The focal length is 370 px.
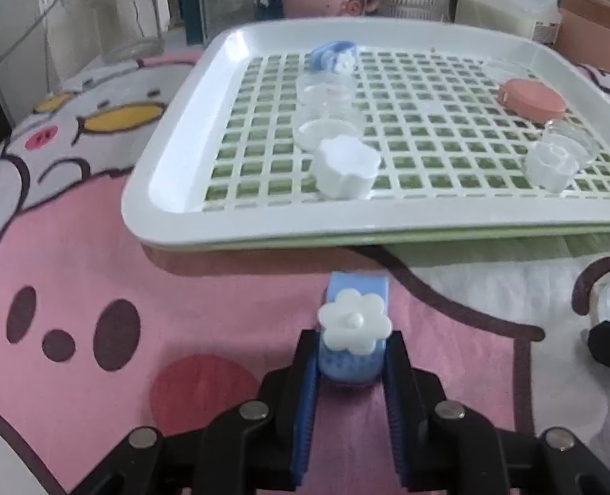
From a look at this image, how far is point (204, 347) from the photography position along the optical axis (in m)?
0.133

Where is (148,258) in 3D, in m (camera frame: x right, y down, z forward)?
(-0.073, 0.005, 0.160)

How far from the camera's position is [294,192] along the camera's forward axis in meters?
0.171

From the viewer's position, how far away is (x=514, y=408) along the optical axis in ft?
0.351

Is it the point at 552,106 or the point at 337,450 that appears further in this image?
the point at 552,106

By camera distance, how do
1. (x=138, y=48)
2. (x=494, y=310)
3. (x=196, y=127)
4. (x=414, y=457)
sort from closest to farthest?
1. (x=414, y=457)
2. (x=494, y=310)
3. (x=196, y=127)
4. (x=138, y=48)

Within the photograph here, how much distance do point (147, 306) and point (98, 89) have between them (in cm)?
26.0

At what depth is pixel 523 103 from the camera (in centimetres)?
20.4

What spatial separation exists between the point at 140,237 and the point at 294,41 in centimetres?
24.2

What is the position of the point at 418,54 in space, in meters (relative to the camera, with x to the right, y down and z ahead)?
(0.096, -0.172, 0.281)

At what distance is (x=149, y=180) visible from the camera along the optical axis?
14.7cm

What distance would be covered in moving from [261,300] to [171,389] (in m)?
0.050

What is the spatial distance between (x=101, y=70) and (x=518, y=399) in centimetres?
44.5

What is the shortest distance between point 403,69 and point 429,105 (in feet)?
0.197

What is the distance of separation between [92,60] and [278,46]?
322 millimetres

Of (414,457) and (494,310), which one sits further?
(494,310)

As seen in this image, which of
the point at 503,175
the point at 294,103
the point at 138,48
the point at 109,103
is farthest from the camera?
the point at 138,48

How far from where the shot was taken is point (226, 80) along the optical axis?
25.0 cm

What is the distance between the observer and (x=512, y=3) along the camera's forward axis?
0.270 meters

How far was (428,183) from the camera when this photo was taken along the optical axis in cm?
17.1

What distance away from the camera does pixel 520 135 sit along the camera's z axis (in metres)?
0.198

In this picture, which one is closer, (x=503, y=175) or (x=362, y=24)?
(x=503, y=175)

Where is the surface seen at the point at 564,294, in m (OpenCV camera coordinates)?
(0.115, 0.021, 0.134)
